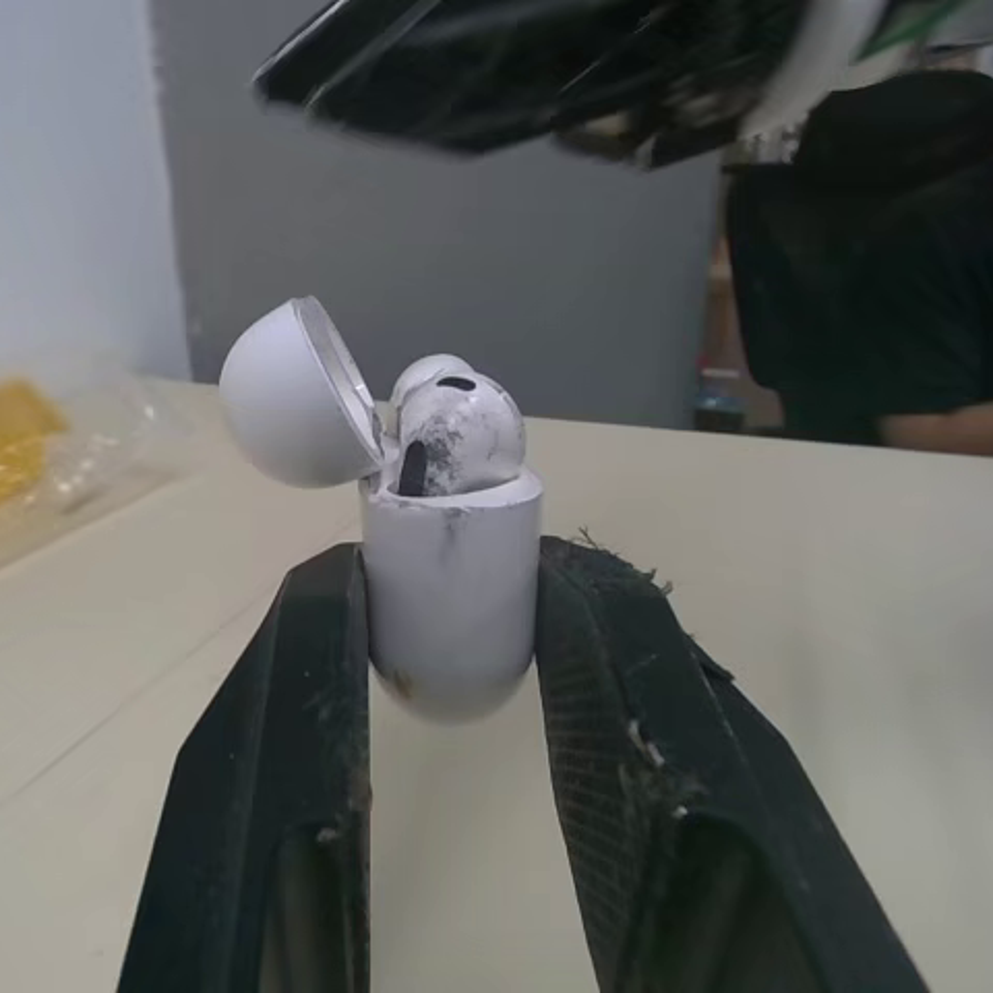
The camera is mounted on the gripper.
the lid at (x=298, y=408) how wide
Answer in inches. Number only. 0.6
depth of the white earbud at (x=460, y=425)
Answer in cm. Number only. 8.5
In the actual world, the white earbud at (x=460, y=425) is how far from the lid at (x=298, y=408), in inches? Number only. 0.7
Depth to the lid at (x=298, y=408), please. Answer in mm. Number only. 82
